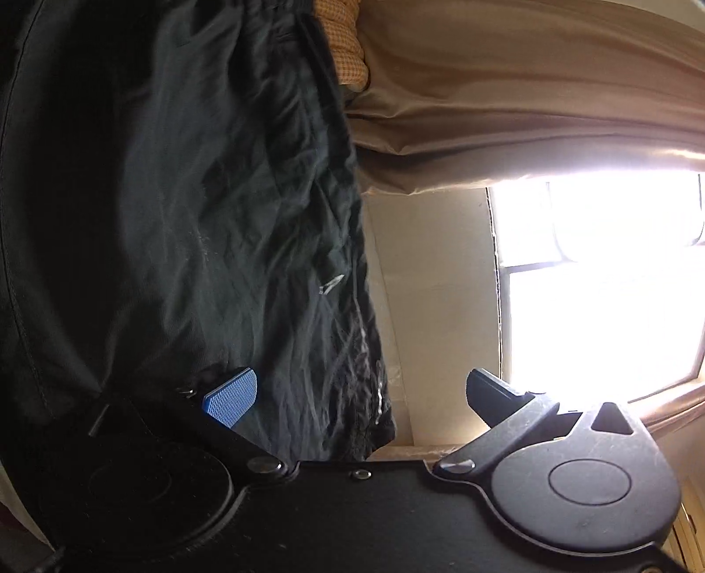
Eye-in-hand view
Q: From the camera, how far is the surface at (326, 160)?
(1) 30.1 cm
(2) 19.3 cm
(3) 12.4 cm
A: 2
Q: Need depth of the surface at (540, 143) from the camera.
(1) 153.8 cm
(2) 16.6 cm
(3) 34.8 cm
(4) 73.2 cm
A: 4
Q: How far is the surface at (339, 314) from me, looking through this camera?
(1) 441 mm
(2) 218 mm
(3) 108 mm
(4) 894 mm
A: 2
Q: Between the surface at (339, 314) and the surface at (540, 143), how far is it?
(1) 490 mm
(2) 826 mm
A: 2
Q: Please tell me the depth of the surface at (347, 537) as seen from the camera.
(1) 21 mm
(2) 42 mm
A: 2
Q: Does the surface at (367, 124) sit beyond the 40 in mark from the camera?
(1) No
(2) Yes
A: 1
